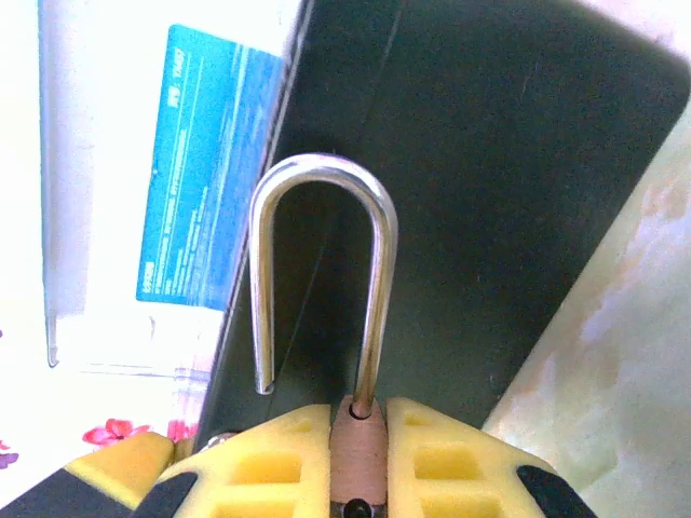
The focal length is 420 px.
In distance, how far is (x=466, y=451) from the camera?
71 mm

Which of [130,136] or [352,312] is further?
[130,136]

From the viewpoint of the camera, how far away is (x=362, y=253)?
85mm

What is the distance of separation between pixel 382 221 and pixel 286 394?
51 millimetres

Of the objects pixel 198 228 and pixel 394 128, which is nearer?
pixel 394 128

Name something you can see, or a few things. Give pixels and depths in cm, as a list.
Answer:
- silvery shackle (380, 281): 7.4 cm
- padlock (357, 448): 7.9 cm

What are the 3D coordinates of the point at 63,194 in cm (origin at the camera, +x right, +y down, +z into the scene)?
(-15.6, -3.6, 22.7)

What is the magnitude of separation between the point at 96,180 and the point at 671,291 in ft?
0.831

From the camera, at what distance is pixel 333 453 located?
0.260ft

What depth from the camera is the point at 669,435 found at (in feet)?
0.275

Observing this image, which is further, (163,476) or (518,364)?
(518,364)

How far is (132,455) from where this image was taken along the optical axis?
0.544 ft

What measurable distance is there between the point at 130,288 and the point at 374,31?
0.258 m

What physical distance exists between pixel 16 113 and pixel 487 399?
245 millimetres

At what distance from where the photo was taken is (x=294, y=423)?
0.081 meters

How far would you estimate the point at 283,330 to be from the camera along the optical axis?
0.296 ft

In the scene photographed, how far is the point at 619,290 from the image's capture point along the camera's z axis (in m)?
0.098

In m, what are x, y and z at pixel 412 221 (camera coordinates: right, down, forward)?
(0.014, -0.008, 0.091)
